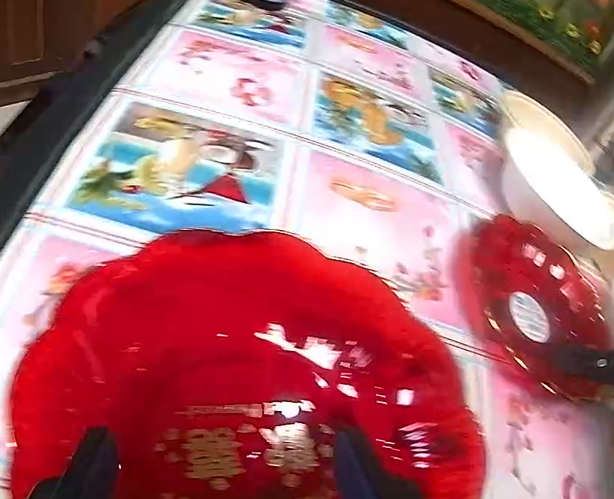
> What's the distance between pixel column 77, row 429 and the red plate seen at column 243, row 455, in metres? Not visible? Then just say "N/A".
0.078 m.
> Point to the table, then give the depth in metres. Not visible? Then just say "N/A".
column 154, row 79, 0.362 m
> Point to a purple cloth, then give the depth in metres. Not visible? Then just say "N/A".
N/A
